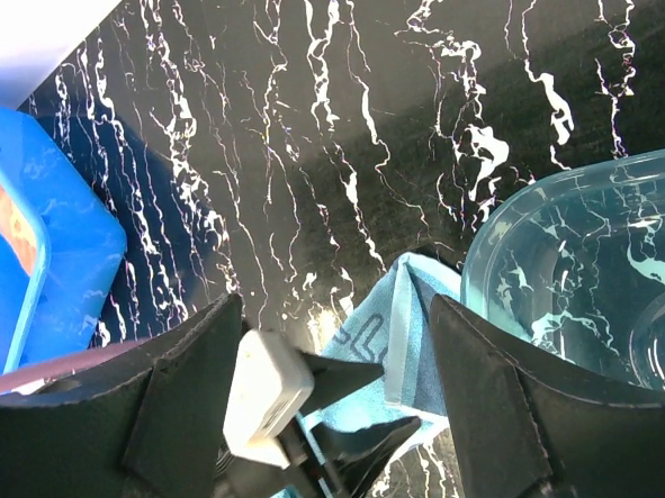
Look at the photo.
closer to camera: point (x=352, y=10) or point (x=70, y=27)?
point (x=352, y=10)

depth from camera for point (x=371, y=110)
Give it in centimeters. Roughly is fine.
39 centimeters

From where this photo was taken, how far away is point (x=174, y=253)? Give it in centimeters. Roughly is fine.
56 centimeters

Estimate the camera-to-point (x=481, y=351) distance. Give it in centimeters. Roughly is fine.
10 centimeters

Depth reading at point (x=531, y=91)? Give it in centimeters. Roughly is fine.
31 centimeters

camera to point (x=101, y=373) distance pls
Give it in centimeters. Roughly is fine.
8 centimeters

